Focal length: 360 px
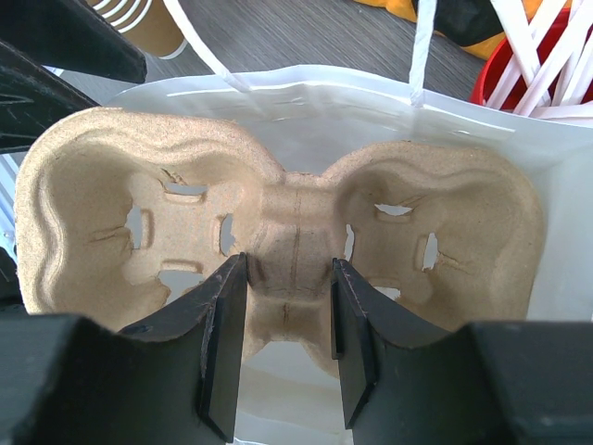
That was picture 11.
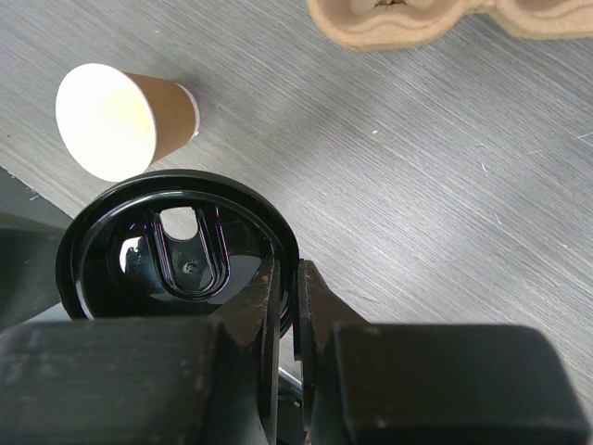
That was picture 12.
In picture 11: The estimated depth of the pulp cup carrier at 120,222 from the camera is one hundred sixty-six millimetres.
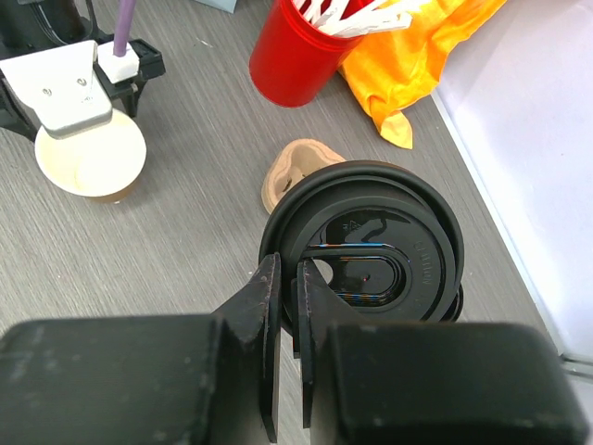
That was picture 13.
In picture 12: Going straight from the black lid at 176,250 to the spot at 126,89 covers one hundred seventy-three millimetres.
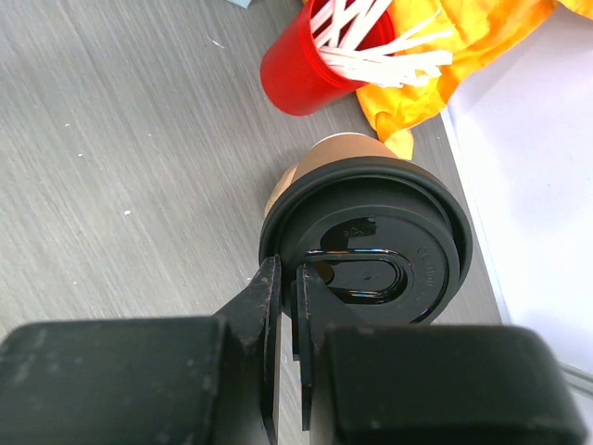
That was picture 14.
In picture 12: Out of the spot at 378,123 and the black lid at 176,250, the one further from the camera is the spot at 378,123.
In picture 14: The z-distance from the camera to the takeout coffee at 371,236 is one hundred thirty-seven millimetres.
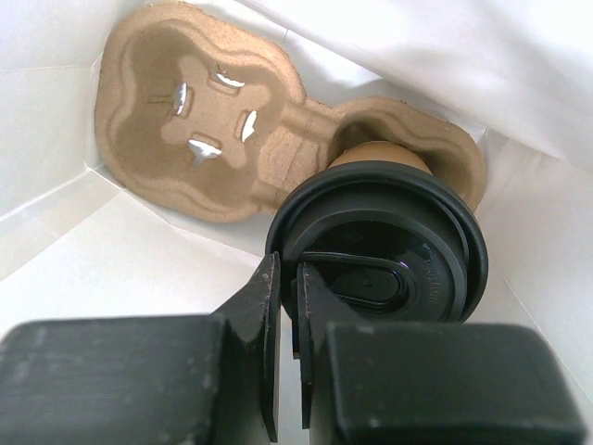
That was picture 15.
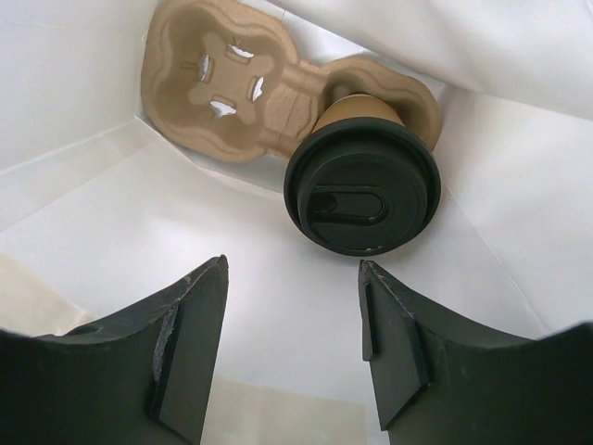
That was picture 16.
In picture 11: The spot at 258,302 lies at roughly one hundred fifty millimetres from the camera.
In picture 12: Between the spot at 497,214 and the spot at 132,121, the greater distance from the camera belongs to the spot at 497,214.
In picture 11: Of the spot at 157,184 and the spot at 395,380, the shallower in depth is the spot at 395,380.
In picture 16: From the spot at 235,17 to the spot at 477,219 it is two hundred one millimetres.
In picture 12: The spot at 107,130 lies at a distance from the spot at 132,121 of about twenty-five millimetres.
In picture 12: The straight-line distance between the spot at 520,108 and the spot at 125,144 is three hundred eight millimetres.
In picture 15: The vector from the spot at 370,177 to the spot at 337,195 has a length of fourteen millimetres.
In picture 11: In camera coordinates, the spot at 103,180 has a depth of one hundred fifty-one millimetres.
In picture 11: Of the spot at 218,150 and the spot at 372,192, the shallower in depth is the spot at 218,150.
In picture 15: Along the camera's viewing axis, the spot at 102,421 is twenty-nine millimetres out.
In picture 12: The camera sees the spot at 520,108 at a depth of two hundred eighty millimetres.
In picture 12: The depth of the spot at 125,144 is two hundred seventy-eight millimetres.
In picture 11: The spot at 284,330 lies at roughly one hundred fifty-two millimetres from the camera.
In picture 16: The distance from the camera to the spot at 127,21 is two hundred nineteen millimetres.
